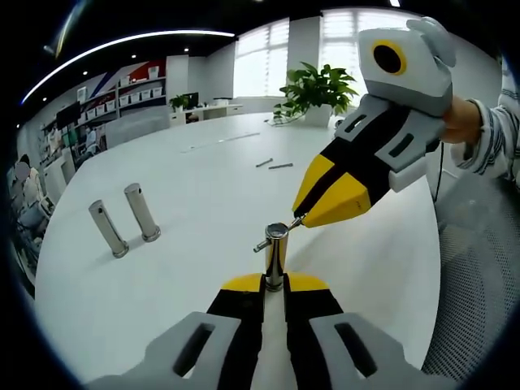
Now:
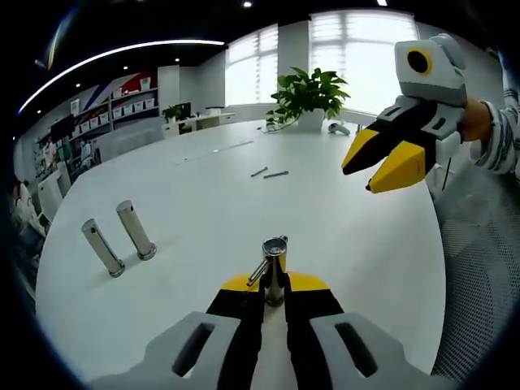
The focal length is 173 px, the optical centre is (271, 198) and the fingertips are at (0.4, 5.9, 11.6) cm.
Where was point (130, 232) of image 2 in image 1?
[136, 214]
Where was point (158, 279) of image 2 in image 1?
[160, 261]
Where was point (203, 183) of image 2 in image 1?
[208, 171]
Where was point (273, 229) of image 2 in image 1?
[275, 218]
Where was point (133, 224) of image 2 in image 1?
[140, 206]
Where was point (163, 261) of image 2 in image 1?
[167, 244]
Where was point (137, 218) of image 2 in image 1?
[144, 201]
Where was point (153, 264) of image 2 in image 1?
[157, 246]
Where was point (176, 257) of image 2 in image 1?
[180, 241]
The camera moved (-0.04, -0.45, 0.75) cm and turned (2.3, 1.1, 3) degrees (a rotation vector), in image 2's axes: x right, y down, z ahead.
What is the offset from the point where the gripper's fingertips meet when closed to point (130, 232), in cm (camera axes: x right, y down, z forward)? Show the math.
In image 1: (136, 214)
Lens distortion: too large to triangulate
Estimated depth: about 12.7 cm
Right of the camera: about -14.1 cm
Down from the camera: about 3.4 cm
Offset = (right, down, depth) - fingertips = (-14.1, 3.4, 12.7) - (0.4, 5.9, 11.6) = (-14.5, -2.5, 1.1) cm
If I closed now, would that point be between the fingertips? no
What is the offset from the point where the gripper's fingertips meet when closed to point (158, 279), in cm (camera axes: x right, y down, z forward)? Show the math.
In image 1: (160, 261)
Lens distortion: too large to triangulate
Estimated depth: about 12.7 cm
Right of the camera: about -11.0 cm
Down from the camera: about 7.8 cm
Offset = (right, down, depth) - fingertips = (-11.0, 7.8, 12.7) - (0.4, 5.9, 11.6) = (-11.4, 1.9, 1.1) cm
If I closed now, would that point be between the fingertips? no
